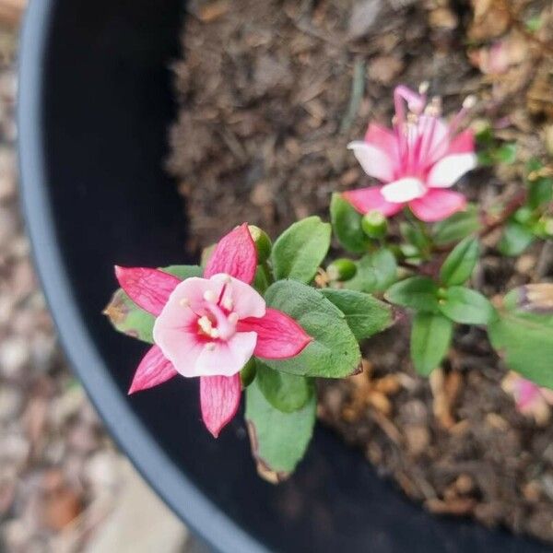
- For a 20 mm opening, is the pink petal seen at column 276, row 335 narrow enough? Return JSON.
- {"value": true}
- For the green leaf seen at column 277, row 434, is its width over 40 mm? Return JSON.
- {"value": false}
- Ranking the white petal seen at column 451, row 170 and the pink petal seen at column 276, row 335 by distance from the camera, which comes out farther? Return JSON.
- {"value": "white petal"}
- the twig seen at column 355, row 95 how wide
Answer in mm. Return JSON.
- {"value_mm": 3}
- When you look at this picture and think about how far things are from the camera, which would you say is nearer, the twig seen at column 355, row 95 or the pink flower seen at column 211, row 326? Return JSON.
- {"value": "pink flower"}
- What does the pink flower seen at column 211, row 326 measure lengthwise in mm? Return JSON.
- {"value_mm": 39}
- Please report the distance between the lens and the green leaf seen at column 277, row 434. Answer in mm. Return JSON.
- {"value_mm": 288}
